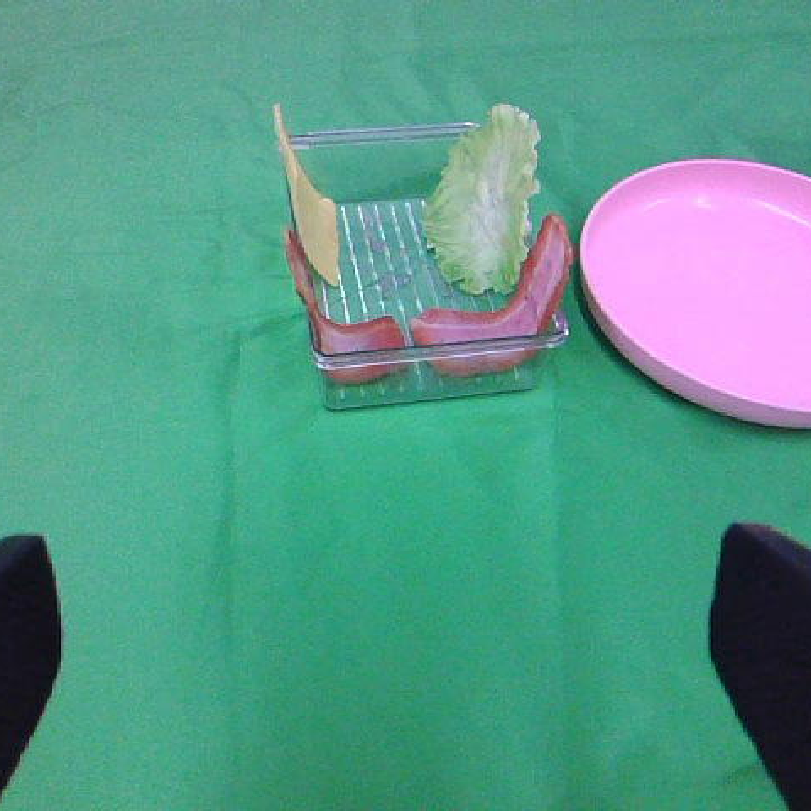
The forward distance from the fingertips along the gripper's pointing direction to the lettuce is 15.3 inches.
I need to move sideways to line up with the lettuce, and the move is 2.4 inches to the right.
